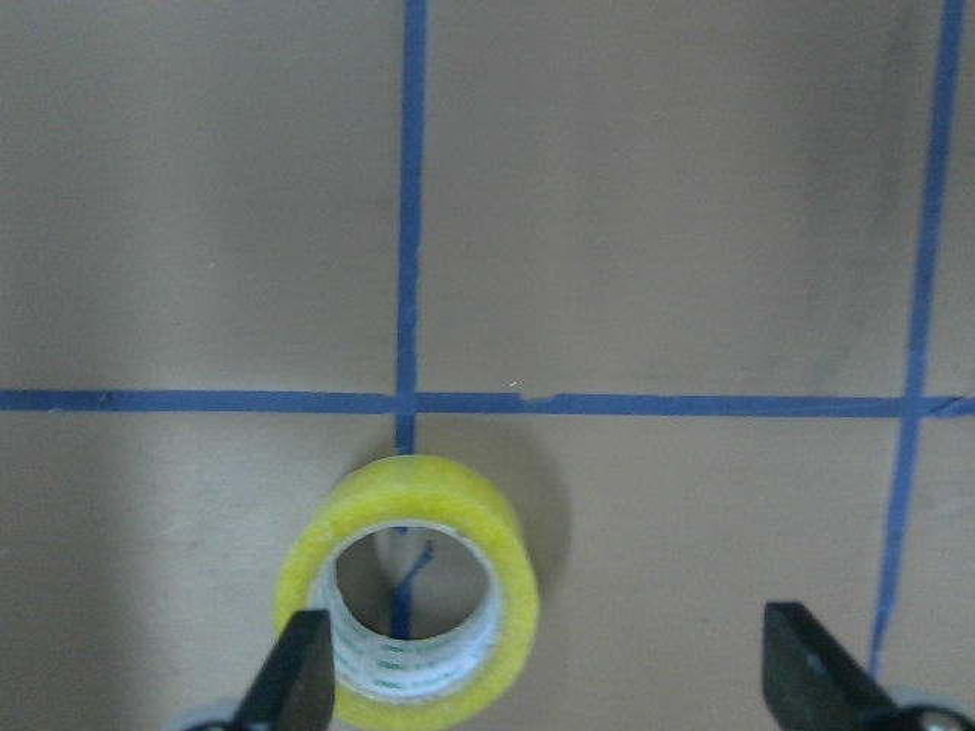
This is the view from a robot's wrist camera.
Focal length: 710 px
Check whether the tape near <428, 684> lies right of the TCP. Reply YES or NO.
NO

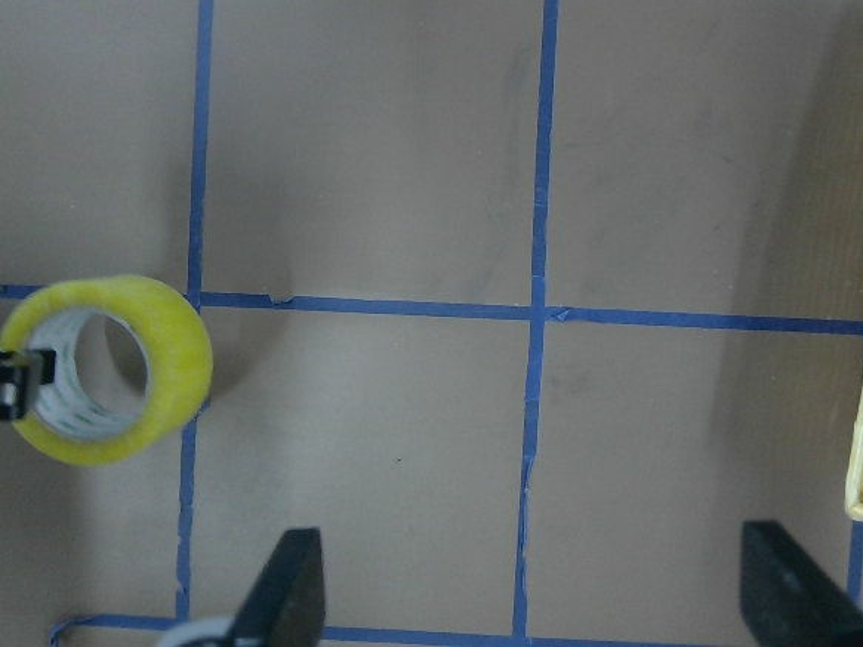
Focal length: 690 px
Check whether the tape near <70, 428> lies right of the TCP. Reply YES or NO.
NO

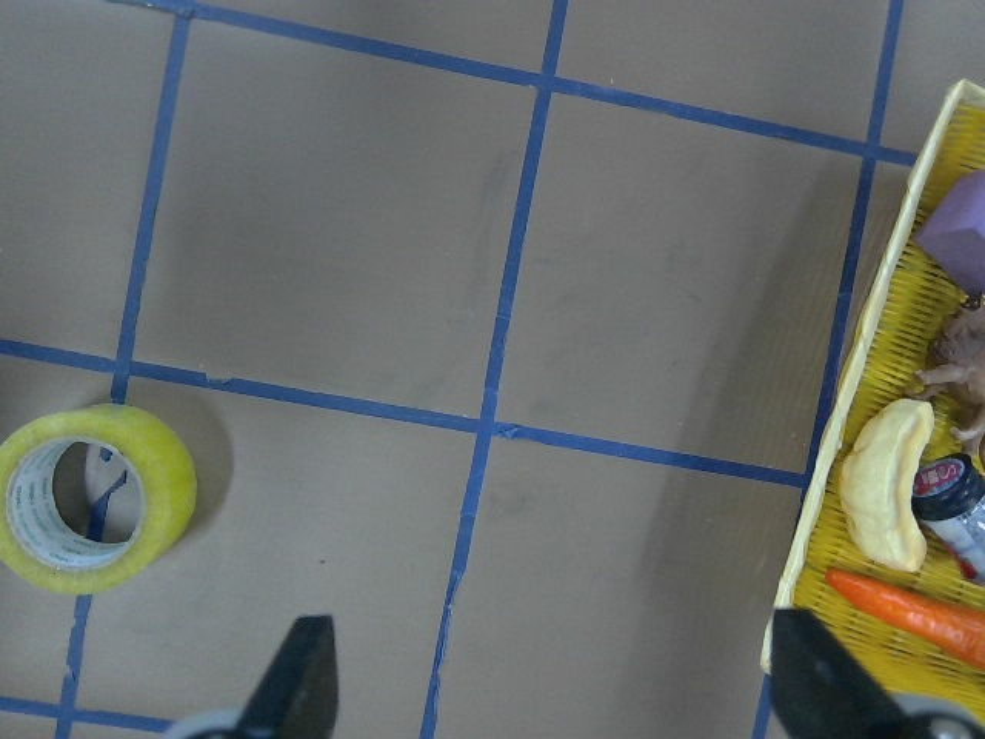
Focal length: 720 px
Check whether the tape near <42, 550> lies right of the TCP. Reply YES or NO.
NO

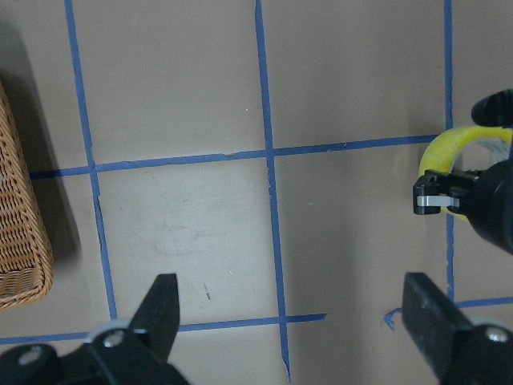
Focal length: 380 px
Check whether the tape near <441, 156> lies right of the TCP. Reply YES or NO.
YES

